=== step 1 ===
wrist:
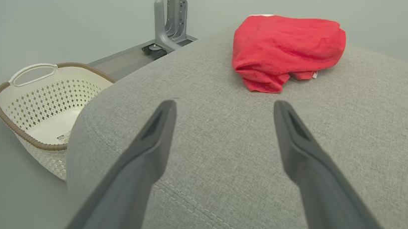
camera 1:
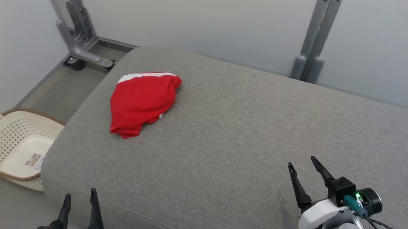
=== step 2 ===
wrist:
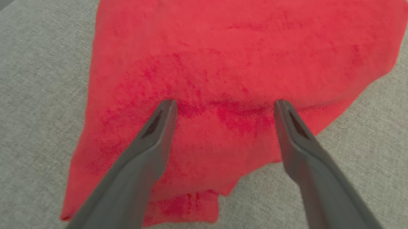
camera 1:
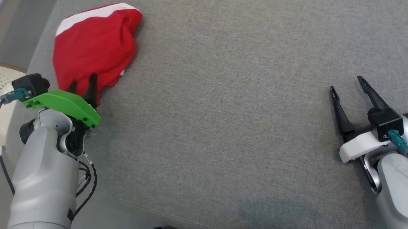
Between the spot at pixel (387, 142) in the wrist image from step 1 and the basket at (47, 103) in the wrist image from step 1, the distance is 79 cm.
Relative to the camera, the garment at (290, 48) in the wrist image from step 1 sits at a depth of 31 cm.
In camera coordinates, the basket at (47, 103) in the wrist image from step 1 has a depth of 71 cm.
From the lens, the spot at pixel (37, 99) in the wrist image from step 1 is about 68 cm away.
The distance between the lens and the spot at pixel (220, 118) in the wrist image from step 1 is 27 cm.
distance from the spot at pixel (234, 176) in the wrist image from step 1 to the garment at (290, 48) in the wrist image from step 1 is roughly 19 cm
